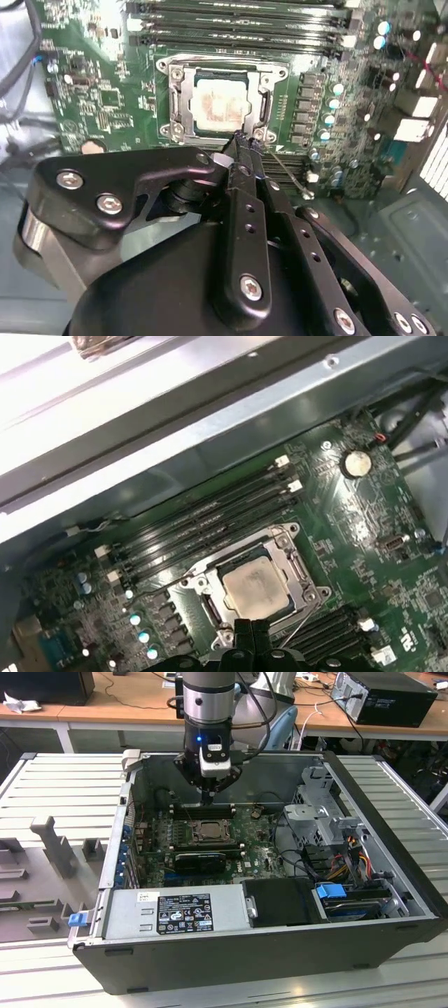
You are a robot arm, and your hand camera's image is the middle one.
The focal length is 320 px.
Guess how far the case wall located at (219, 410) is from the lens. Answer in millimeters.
The depth is 100 millimeters.

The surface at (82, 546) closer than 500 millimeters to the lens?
yes

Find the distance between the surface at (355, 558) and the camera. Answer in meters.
Somewhere near 0.244 meters.

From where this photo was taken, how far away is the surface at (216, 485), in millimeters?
The camera is 246 millimeters from the surface at (216, 485).

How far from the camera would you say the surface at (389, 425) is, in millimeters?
Around 262 millimeters.

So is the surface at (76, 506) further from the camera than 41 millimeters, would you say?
yes

